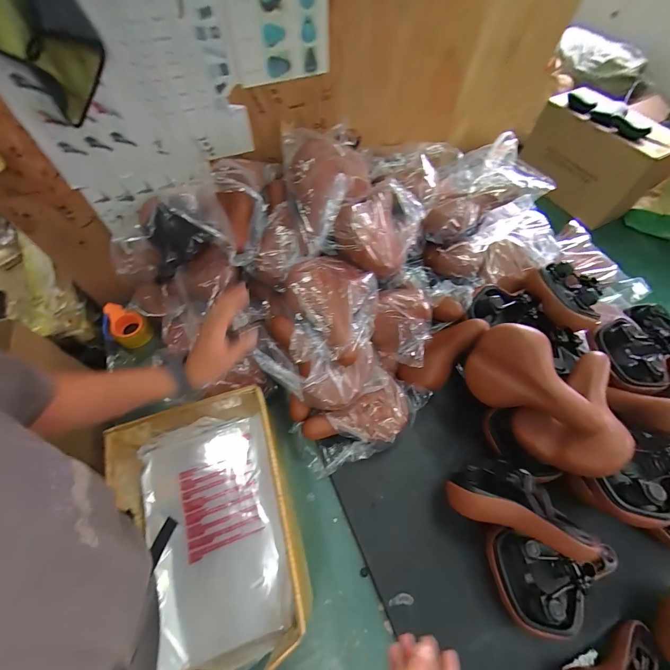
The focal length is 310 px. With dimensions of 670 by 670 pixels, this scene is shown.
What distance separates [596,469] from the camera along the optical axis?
0.55m

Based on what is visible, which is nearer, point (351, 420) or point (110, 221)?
point (351, 420)

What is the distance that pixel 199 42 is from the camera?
0.60 meters

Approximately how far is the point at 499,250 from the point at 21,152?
110.4 centimetres

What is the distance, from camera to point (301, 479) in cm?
73.1

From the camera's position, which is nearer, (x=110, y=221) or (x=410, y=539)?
(x=410, y=539)

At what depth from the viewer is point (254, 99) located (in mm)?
675

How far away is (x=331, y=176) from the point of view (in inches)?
24.01

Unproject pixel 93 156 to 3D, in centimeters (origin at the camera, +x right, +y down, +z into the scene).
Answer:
(-51.0, -37.7, 65.1)

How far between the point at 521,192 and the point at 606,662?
97.2 cm

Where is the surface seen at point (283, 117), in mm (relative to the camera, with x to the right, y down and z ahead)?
(-120, -512, 726)

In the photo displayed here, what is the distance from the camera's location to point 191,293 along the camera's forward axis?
31.41 inches

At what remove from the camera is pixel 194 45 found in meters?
0.60

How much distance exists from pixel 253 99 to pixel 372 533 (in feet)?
3.25

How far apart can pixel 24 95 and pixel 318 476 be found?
93.9 cm

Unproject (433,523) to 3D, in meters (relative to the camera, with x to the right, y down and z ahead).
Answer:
(0.215, 0.412, 0.672)

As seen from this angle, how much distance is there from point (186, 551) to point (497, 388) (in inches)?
28.16

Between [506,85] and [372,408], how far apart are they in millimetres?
1061

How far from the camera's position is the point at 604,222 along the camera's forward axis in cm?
217.1

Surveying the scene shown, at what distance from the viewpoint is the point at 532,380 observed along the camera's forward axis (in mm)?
606

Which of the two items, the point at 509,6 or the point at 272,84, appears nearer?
the point at 272,84
